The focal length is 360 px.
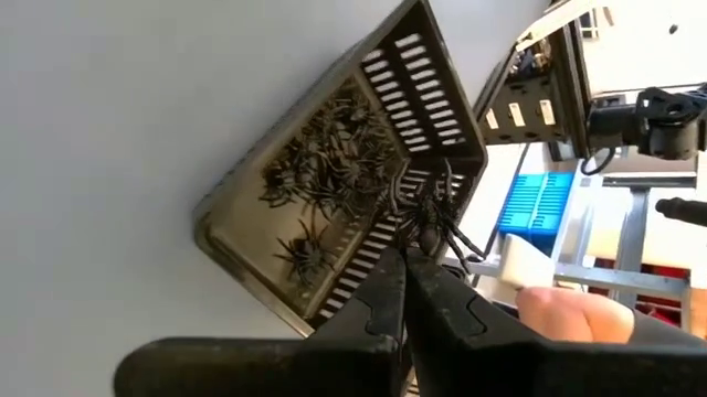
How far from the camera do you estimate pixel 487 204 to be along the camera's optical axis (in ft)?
7.915

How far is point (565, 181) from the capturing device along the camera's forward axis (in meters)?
2.602

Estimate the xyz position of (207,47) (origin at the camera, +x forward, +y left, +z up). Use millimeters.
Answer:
(157, 66, 68)

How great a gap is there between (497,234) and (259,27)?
8.367ft

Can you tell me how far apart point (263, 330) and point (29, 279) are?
0.330ft

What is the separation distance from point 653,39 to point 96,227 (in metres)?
3.374

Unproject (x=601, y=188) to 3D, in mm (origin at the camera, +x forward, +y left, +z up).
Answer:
(2724, -1881, 109)

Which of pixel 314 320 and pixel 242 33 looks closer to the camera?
pixel 242 33

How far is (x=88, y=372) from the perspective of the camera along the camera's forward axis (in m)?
0.134

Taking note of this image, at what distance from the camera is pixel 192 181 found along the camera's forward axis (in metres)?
0.157

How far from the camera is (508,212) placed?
8.562 feet

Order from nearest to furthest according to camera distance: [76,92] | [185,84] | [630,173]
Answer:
[76,92] → [185,84] → [630,173]

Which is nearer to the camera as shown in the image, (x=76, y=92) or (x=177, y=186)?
(x=76, y=92)

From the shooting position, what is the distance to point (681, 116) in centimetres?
48.0

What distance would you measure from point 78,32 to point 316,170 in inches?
4.59

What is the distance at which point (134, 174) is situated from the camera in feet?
0.462

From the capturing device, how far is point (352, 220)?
0.739 ft
